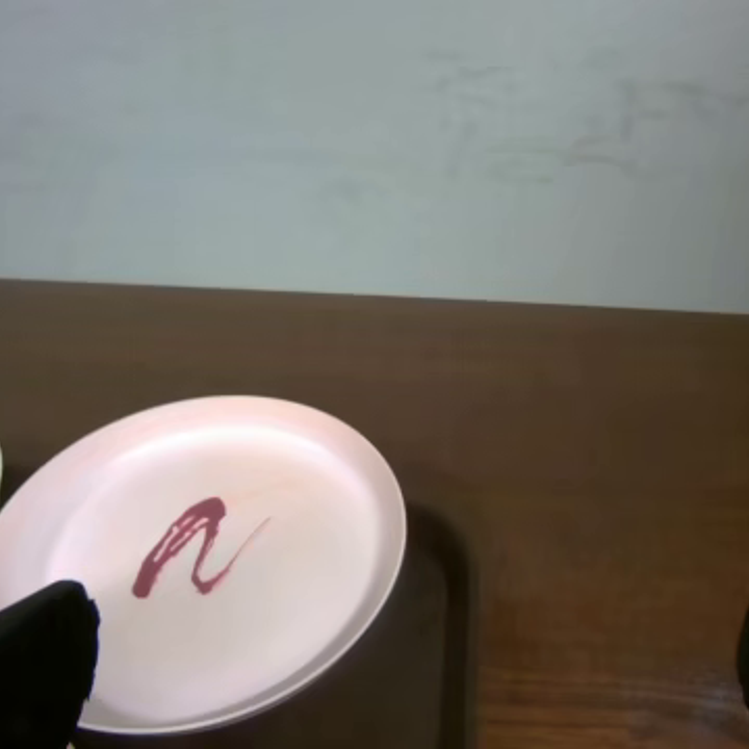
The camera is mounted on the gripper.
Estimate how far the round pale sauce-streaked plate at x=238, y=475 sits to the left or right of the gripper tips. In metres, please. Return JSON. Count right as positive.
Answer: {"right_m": -0.095}
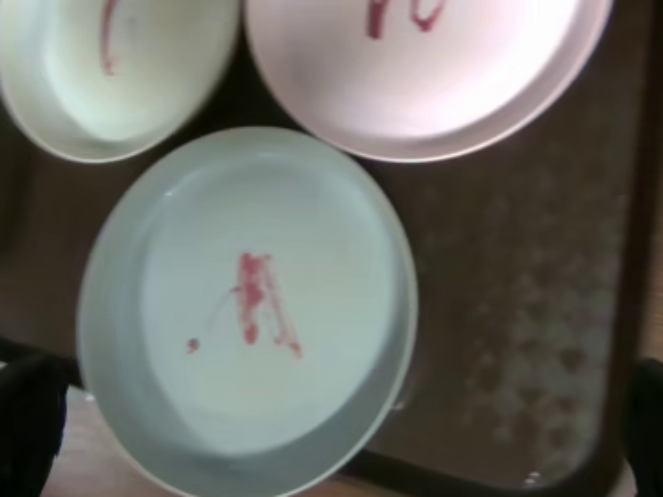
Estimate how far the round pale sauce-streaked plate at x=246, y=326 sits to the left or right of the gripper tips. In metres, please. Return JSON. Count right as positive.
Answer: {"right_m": -0.050}
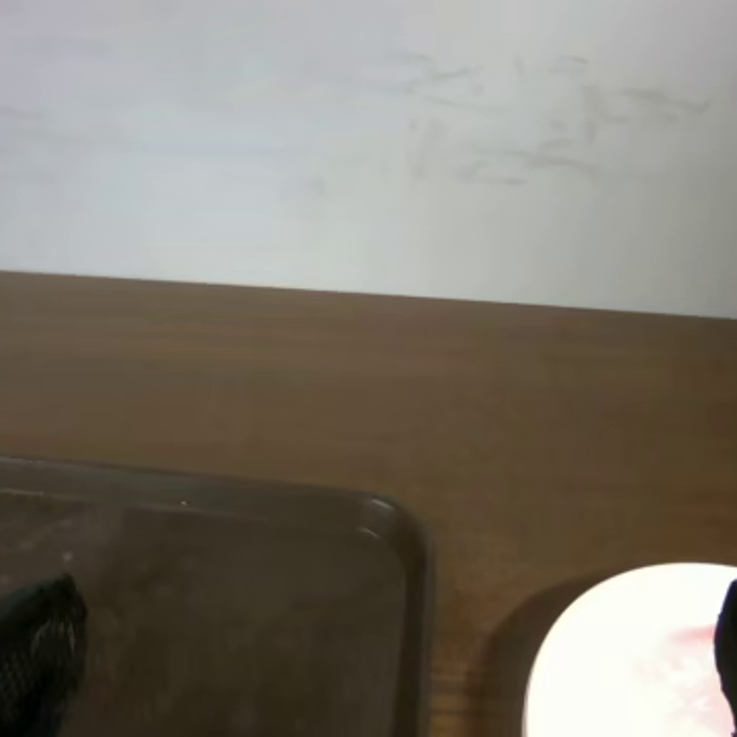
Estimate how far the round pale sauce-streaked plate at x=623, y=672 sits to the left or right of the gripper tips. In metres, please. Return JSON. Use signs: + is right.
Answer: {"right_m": 0.094}
